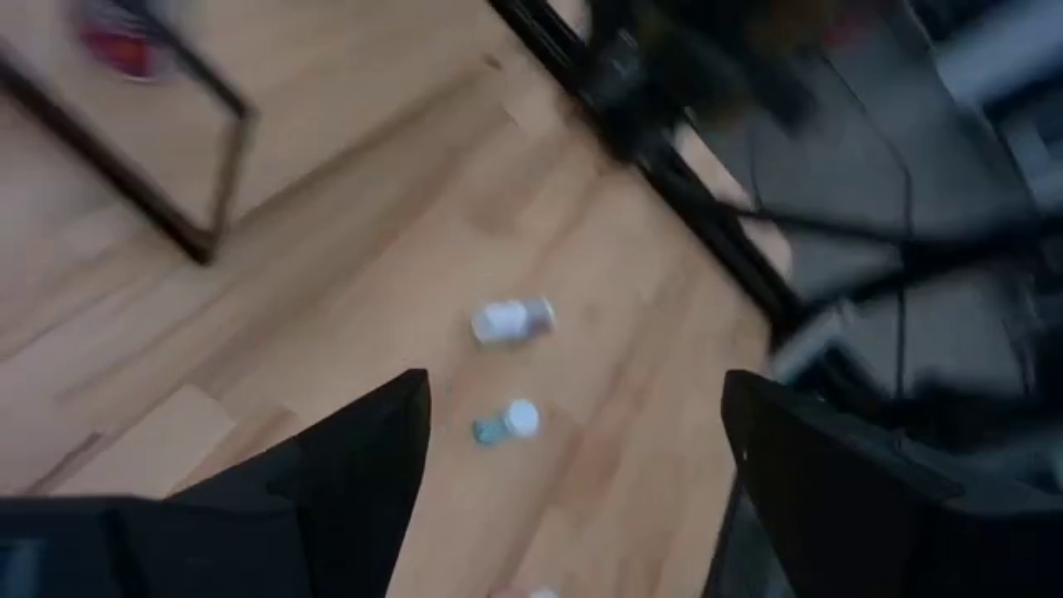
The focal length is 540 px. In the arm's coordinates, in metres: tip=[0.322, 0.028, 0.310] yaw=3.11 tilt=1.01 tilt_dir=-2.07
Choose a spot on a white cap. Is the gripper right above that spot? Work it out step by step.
White cap: at (522, 414)
Going straight down, the gripper lands at: (259, 535)
Offset right in the picture ≈ 0.152 m
Offset up in the picture ≈ 0.088 m
Picture right, in the arm's axes = (cos(yaw), sin(yaw)) = (cos(3.11), sin(3.11)) = (-1.000, 0.032)
Picture up, in the arm's axes = (-sin(yaw), cos(yaw)) = (-0.032, -1.000)
Move = offset right × picture right + offset up × picture up = 0.152 × (-1.000, 0.032) + 0.088 × (-0.032, -1.000) = (-0.155, -0.083) m
New position = tip + move = (0.322, 0.028) + (-0.155, -0.083) = (0.167, -0.055) m
Distance to move = √((-0.155)² + (-0.083)²) = 0.176 m
Lined up (within 0.02 m)? 0.176 ≥ 0.02, so no
